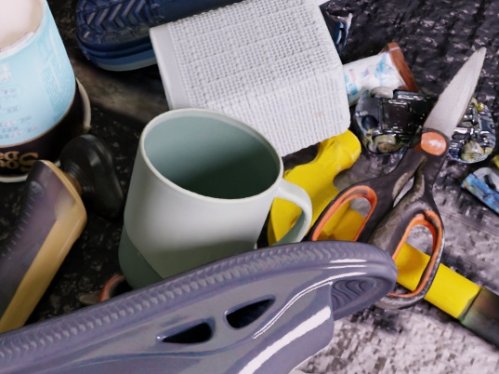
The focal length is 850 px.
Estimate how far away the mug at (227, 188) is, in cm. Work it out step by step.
Opposite edges: (123, 209), (312, 209)
True size across the line of sight ≈ 11.6 cm
Apparent size = 312 − 123 = 189 px
Depth = focal length × true size / apparent size = 850 × 11.6 / 189 = 52.2 cm
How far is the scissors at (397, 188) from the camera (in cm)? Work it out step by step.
Opposite edges: (485, 54), (307, 240)
True size across the line of sight ≈ 17.3 cm
Apparent size = √((485 − 307)² + (240 − 54)²) = 257 px
Depth = focal length × true size / apparent size = 850 × 17.3 / 257 = 57.2 cm
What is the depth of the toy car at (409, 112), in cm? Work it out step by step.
Opposite edges: (352, 118), (495, 133)
True size across the line of sight ≈ 10.3 cm
Apparent size = √((495 − 352)² + (133 − 118)²) = 144 px
Depth = focal length × true size / apparent size = 850 × 10.3 / 144 = 60.8 cm
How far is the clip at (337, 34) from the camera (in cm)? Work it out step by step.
Opposite edges: (338, 15), (338, 54)
True size across the line of sight ≈ 3.0 cm
Apparent size = 54 − 15 = 39 px
Depth = focal length × true size / apparent size = 850 × 3.0 / 39 = 65.4 cm
